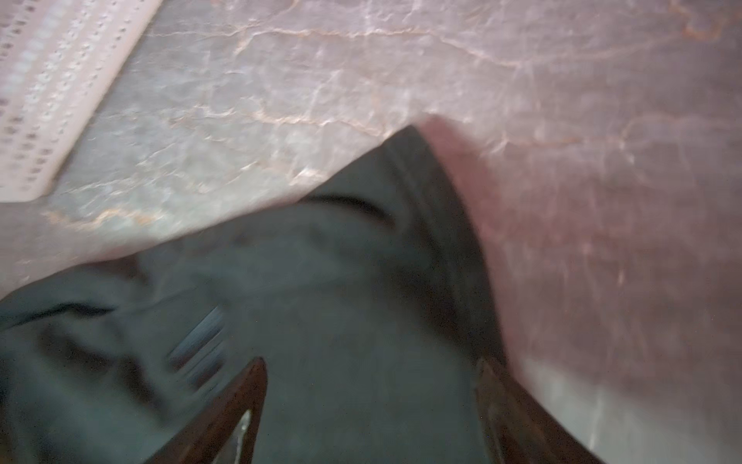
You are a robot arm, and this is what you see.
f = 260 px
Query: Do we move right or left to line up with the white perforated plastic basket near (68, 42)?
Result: Looks like left.
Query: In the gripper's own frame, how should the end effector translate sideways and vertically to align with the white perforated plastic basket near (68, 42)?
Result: The alignment correction needed for the white perforated plastic basket near (68, 42) in the gripper's own frame is 27.1 cm left and 12.0 cm up.
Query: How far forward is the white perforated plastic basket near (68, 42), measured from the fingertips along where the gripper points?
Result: The white perforated plastic basket near (68, 42) is 22.6 cm ahead.
